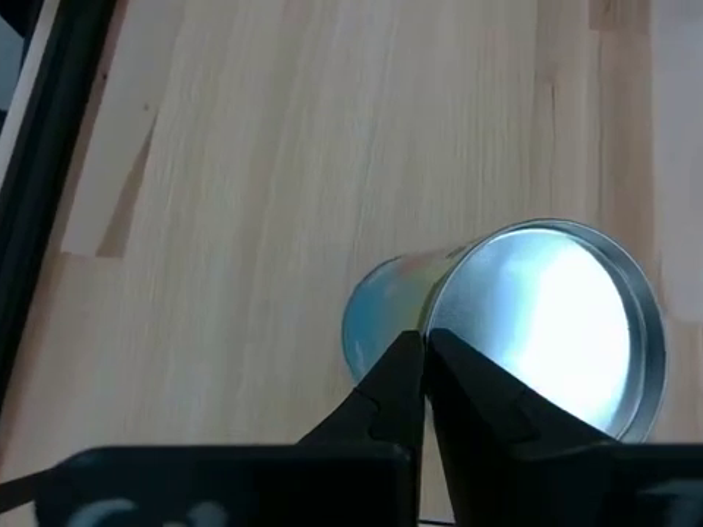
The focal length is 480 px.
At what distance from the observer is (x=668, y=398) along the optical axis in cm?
25.5

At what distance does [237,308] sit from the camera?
27.0 cm

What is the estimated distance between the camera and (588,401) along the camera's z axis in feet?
0.408

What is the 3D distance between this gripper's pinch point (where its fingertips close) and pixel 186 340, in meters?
0.192

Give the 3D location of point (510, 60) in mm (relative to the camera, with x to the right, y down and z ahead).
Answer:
(104, -133, 305)

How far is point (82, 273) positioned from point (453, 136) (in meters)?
0.232

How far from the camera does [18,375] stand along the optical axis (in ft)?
0.866

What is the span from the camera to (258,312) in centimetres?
27.0

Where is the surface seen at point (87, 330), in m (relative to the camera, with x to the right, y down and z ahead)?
(-0.145, 0.037, 0.269)

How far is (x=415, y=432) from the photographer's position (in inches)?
2.47

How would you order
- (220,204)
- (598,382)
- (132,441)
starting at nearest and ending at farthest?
(598,382) < (132,441) < (220,204)

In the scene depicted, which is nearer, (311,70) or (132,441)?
(132,441)

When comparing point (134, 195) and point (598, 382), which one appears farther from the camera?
point (134, 195)

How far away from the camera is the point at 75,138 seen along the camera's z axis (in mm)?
294

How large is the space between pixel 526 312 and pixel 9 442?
0.274 metres

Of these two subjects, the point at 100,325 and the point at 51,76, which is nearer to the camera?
the point at 100,325

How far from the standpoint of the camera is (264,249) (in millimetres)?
278

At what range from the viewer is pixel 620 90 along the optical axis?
0.299 metres

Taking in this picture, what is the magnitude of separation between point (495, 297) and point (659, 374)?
0.055 m

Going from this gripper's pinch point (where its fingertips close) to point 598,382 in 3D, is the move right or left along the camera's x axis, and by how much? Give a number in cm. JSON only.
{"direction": "right", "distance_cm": 5.1}

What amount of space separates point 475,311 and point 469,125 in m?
0.206

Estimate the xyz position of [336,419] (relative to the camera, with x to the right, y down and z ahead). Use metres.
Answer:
(-0.002, 0.021, 0.065)

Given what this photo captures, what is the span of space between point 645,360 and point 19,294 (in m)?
0.299

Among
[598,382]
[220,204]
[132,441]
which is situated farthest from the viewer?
[220,204]

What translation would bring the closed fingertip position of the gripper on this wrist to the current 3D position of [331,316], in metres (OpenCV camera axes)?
(-0.028, 0.010, 0.159)

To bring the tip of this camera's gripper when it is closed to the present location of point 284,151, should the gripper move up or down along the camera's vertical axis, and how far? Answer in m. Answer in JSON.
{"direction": "up", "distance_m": 0.088}
